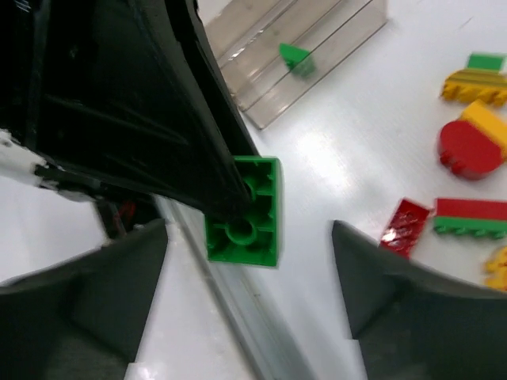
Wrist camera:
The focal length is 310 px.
<question>When painting this scene from back to front, would the green lego brick at (249,241) be painted after the yellow lego at (485,120)?</question>
<answer>yes</answer>
<question>Which image half, right or left, should the arm drop a lid in so it is on the other side from the yellow lego at (485,120)?</question>
<answer>left</answer>
<question>If a scanner read the photo column by column starting from the left, which would it reach first: the yellow lego at (485,120) or the green lego brick at (249,241)?</question>
<answer>the green lego brick</answer>
<question>If the true camera distance of the green lego brick at (249,241) were mistakenly recorded as the distance of the yellow lego at (485,120), would the recorded value for the yellow lego at (485,120) be too low or too high?</question>
<answer>too low</answer>
